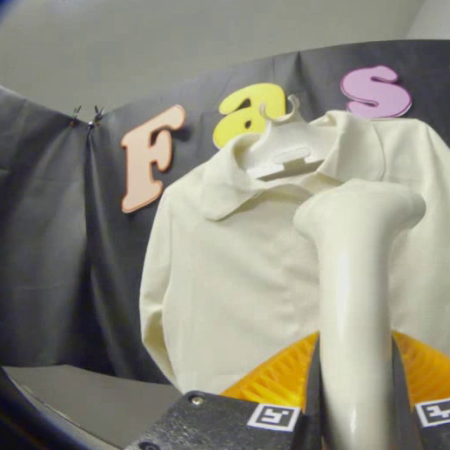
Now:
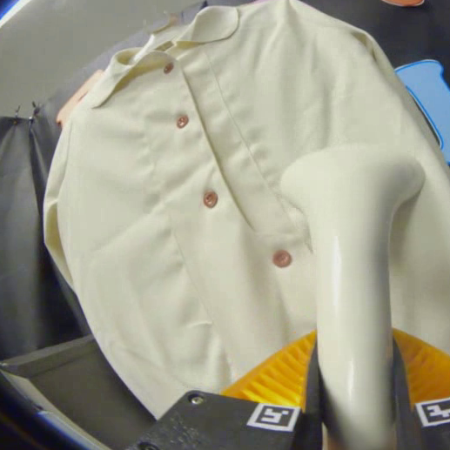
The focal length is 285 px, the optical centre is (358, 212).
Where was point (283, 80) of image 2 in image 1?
[433, 264]
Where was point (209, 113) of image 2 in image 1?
hidden
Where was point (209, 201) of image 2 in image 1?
hidden
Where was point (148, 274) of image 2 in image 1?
hidden
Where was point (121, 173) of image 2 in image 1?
[256, 320]
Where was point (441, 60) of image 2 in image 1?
out of view
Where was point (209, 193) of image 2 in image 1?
hidden
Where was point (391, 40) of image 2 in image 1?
out of view
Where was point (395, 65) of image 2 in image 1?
out of view
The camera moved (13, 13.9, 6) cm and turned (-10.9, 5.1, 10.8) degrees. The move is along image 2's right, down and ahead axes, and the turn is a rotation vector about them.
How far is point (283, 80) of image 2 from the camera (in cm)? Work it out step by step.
Same point in image 1: (433, 264)
Lens distortion: too large to triangulate
Depth ~ 24.0 cm
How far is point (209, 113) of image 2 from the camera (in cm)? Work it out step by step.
Same point in image 1: hidden, so can't triangulate
Depth ~ 22.8 cm
